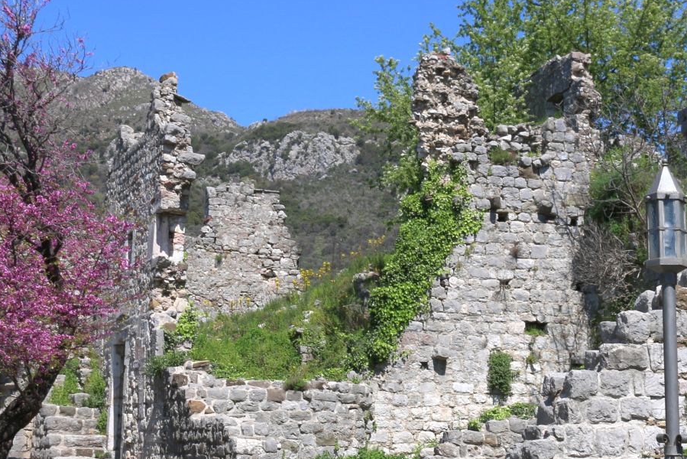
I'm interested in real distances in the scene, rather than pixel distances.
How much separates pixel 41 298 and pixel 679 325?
678cm

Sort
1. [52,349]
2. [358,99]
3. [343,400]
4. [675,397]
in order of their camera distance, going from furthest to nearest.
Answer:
1. [358,99]
2. [343,400]
3. [52,349]
4. [675,397]

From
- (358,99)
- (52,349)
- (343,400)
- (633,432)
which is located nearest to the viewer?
(633,432)

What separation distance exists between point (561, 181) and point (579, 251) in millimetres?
1213

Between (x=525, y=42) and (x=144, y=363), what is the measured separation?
14.8 m

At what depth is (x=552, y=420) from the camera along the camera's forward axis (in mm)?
9175

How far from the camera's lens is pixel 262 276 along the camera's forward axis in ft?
85.1

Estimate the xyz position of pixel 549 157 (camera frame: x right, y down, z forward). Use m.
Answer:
(3.44, -1.20, 18.41)

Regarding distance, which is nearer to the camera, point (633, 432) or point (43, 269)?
point (633, 432)

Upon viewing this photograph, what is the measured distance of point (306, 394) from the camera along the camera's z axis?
1674 centimetres

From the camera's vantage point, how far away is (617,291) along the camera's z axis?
58.0ft

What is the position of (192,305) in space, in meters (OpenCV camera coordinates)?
(-2.69, 1.36, 20.39)

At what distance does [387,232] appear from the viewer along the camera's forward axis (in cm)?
2657

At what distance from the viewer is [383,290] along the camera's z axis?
58.0 feet

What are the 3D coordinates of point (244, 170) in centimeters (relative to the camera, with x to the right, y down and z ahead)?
(-464, -277, 5315)

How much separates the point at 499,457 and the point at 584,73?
762cm

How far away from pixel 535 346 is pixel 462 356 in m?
1.22

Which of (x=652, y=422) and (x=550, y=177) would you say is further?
(x=550, y=177)

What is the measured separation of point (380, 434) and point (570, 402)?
829 cm

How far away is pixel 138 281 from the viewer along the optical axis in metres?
19.6

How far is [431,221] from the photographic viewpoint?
58.9 ft

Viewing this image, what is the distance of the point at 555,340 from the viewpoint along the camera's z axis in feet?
58.8
